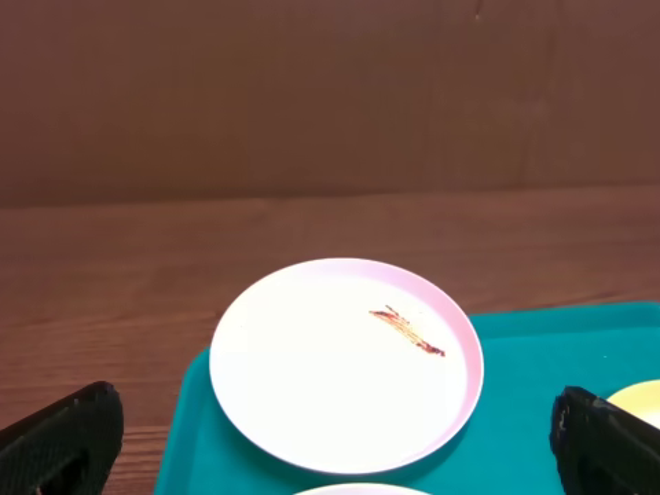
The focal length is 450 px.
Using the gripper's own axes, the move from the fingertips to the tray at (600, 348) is 8 inches to the right, 6 inches down and 8 inches forward.
